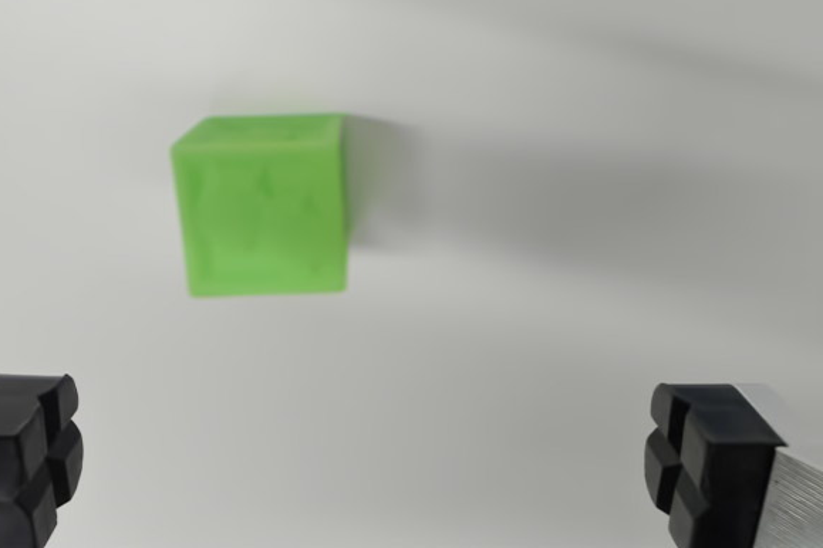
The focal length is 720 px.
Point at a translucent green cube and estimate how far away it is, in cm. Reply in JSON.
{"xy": [259, 179], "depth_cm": 23.4}
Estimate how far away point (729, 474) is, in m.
0.090
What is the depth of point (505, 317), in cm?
30.5
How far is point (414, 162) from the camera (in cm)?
28.6
